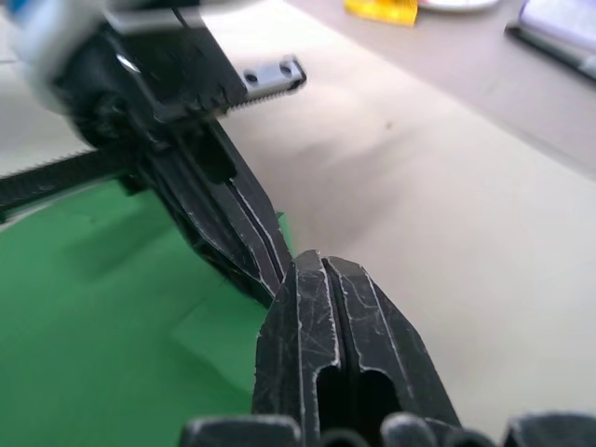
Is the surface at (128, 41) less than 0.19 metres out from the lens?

yep

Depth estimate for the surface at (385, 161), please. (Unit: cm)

21.0 centimetres

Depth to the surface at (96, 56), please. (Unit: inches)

4.5 inches

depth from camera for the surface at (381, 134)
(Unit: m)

0.228 metres

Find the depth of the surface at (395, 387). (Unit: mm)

57 millimetres

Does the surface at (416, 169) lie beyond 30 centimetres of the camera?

nope

